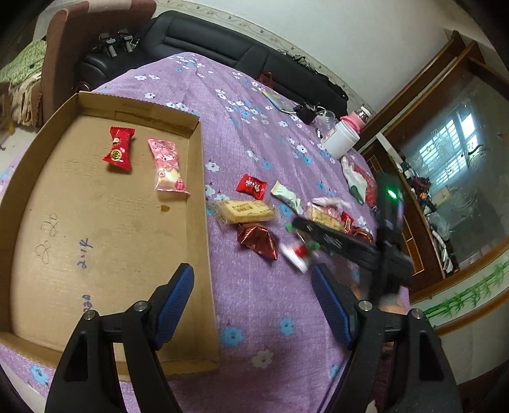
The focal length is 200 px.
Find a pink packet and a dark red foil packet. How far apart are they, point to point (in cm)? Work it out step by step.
Pink packet: at (167, 165), depth ≈ 20.4 cm
Dark red foil packet: at (258, 239), depth ≈ 22.2 cm
Difference in the image plane ≈ 13.4 cm
Depth difference = 22.2 - 20.4 = 1.8 cm
Distance = √(difference in the image plane² + depth difference²) = √(13.4² + 1.8²) = 13.5 cm
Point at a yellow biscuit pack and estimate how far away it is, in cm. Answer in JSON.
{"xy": [245, 211], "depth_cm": 23.4}
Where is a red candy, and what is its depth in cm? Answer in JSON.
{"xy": [118, 149], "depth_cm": 17.3}
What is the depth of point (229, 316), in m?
0.175
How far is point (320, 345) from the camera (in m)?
0.205
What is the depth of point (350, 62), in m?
1.198
